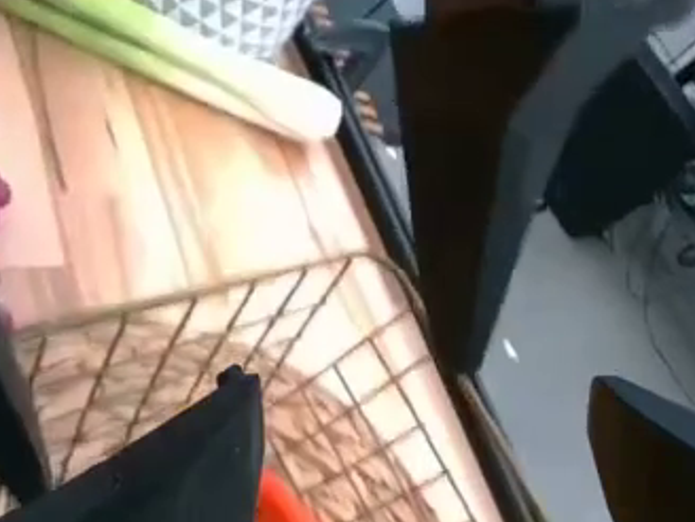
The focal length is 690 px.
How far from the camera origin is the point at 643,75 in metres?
2.216

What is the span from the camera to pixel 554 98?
0.116 meters

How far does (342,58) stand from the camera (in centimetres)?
63.7

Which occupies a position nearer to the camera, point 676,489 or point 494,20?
point 676,489

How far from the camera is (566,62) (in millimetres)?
111

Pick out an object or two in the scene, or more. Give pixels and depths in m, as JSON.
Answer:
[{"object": "leek", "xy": [176, 47], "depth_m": 0.490}]

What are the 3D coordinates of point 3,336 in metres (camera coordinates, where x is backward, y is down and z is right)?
(-0.105, 0.011, -0.052)

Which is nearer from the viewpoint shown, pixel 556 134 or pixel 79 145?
pixel 556 134

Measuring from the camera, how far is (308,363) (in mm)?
453

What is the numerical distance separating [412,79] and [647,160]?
2393 mm

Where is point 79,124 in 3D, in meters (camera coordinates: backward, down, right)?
(-0.446, -0.087, -0.171)

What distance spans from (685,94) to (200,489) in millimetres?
2887

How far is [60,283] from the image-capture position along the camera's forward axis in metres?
0.381

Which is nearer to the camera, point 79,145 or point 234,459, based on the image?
point 234,459

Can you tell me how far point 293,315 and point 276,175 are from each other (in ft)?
0.393

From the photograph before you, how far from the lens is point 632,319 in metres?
2.490

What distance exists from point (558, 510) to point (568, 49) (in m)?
1.850

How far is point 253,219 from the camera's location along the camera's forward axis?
49.0 centimetres
